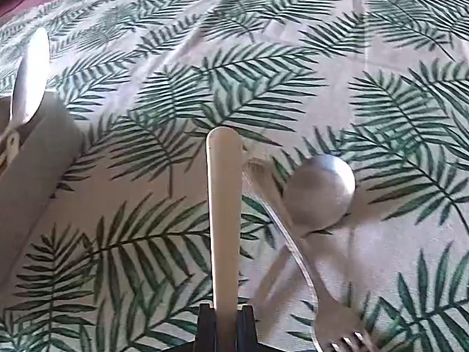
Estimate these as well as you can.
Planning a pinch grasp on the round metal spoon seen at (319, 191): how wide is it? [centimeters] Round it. 5 centimeters wide.
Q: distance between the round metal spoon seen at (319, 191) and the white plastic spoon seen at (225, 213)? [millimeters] I'd say 113 millimeters.
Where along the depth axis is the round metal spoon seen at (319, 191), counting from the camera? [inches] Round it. Depth: 9 inches.
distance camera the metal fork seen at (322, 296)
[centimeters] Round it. 20 centimeters from the camera.
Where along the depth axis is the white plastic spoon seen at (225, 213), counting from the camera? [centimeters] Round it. Around 14 centimeters.
